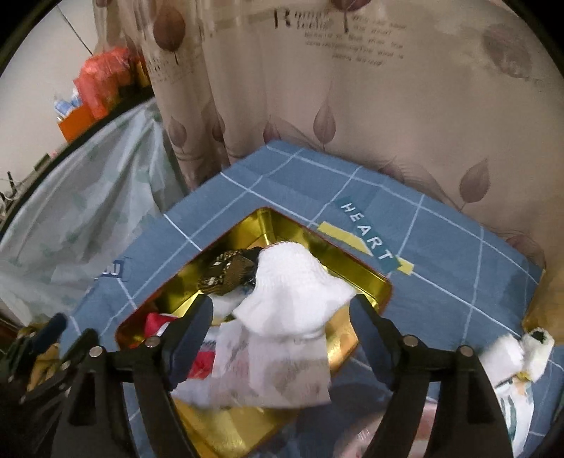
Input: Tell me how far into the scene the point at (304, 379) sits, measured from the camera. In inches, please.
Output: 5.2 inches
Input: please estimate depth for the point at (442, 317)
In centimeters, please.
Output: 18.6 centimeters
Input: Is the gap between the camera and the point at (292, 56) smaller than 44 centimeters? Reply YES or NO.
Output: YES
